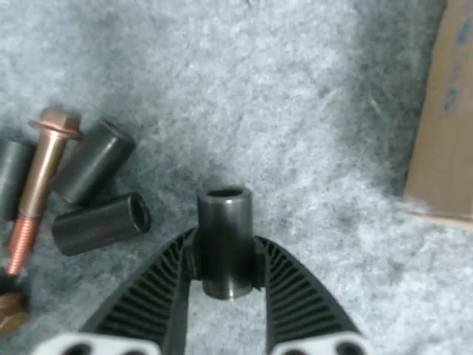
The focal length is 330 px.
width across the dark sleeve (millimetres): 21
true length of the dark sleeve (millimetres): 42
